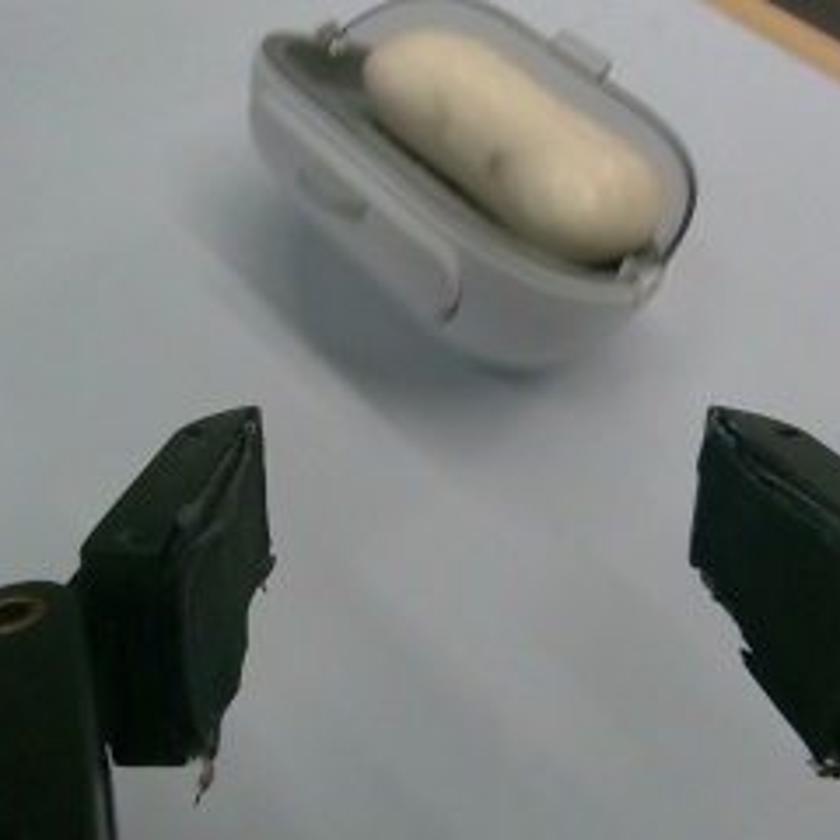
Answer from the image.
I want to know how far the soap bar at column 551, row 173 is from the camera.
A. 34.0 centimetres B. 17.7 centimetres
B
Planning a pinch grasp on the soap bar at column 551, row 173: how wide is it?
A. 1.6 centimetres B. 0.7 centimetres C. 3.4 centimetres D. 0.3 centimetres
C
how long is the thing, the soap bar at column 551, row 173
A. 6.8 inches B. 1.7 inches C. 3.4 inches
C
